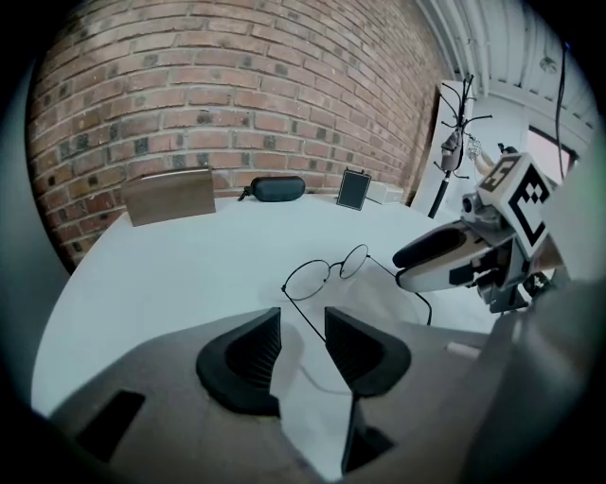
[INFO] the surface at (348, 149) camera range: 22in
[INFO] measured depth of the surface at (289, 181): 16in
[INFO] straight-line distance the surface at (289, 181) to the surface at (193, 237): 11in
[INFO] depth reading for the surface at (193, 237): 9in
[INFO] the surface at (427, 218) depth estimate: 24in
